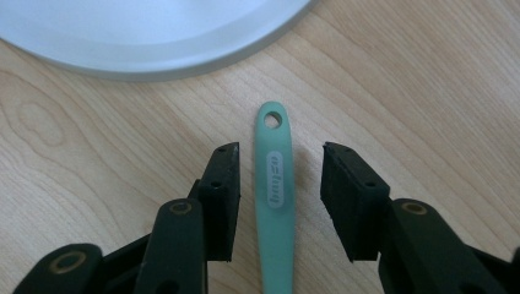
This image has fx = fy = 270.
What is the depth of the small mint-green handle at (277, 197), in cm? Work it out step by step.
Actual size ≈ 1.7 cm
Edge pixels: (255, 197), (293, 197)
Apparent size = 293 − 255 = 38 px
Depth = focal length × actual size ÷ apparent size = 270 × 1.7 ÷ 38 = 12.1 cm
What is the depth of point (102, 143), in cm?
12.1
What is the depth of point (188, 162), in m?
0.123
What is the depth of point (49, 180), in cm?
11.8
